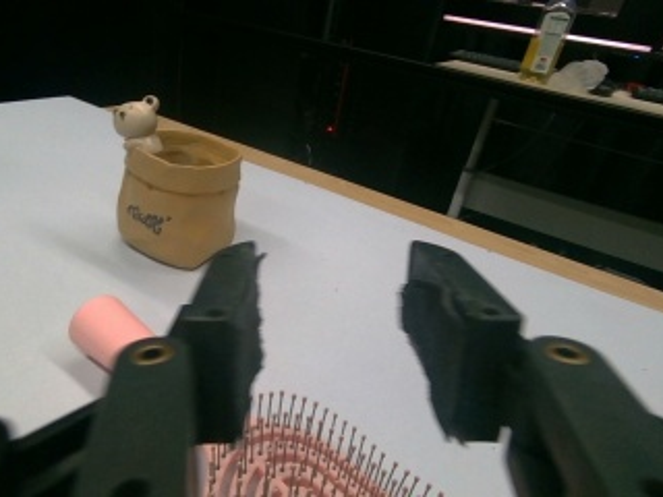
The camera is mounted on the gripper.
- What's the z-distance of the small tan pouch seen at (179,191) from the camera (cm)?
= 28.5
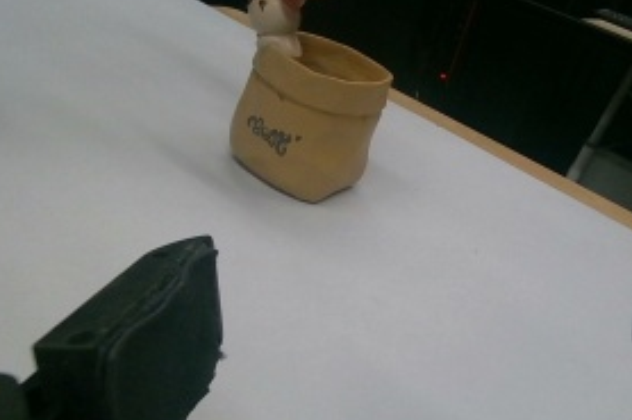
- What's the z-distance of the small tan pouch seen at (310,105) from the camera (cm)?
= 26.0
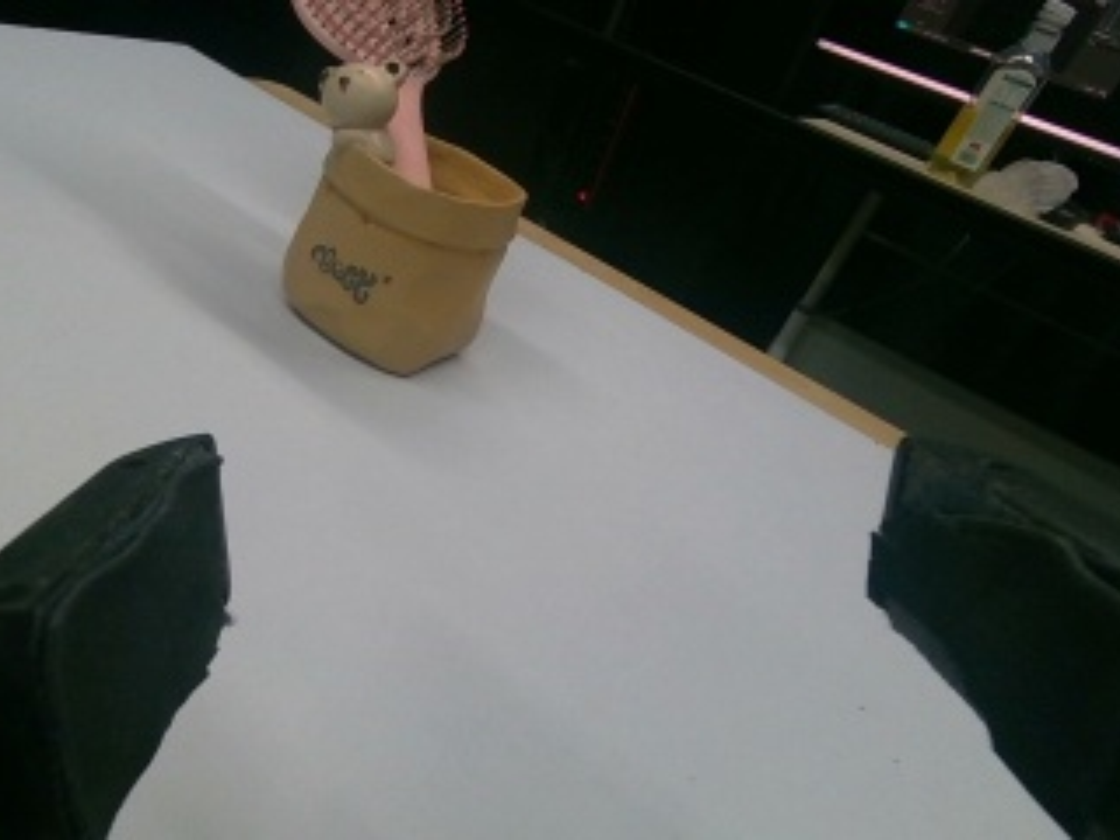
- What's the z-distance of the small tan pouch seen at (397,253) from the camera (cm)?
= 27.9
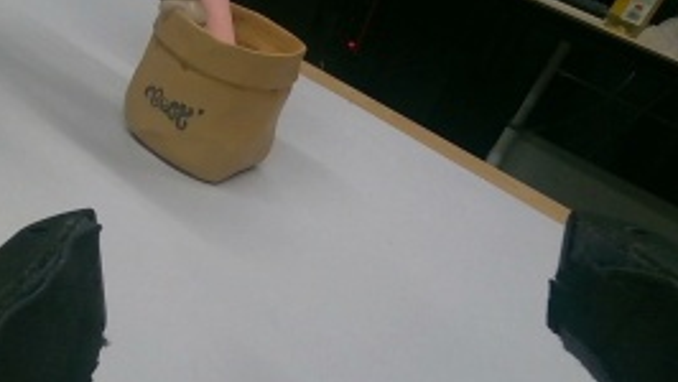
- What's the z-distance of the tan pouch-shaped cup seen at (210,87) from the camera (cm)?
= 26.9
